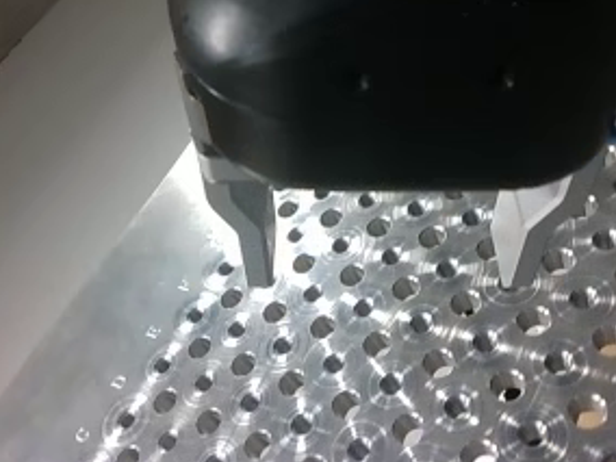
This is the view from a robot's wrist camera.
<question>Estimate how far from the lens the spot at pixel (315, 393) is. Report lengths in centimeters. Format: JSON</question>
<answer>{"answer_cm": 19.1}</answer>
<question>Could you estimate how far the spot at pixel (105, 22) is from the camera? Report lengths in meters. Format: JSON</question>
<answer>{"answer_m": 2.190}</answer>
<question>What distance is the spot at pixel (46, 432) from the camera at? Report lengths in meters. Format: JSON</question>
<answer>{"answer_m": 0.225}</answer>
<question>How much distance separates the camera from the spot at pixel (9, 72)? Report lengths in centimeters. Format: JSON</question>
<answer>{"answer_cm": 226.2}</answer>
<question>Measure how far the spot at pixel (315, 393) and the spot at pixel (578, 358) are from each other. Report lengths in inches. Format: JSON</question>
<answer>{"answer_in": 2.9}</answer>
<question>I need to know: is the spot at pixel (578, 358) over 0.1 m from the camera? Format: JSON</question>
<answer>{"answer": true}</answer>
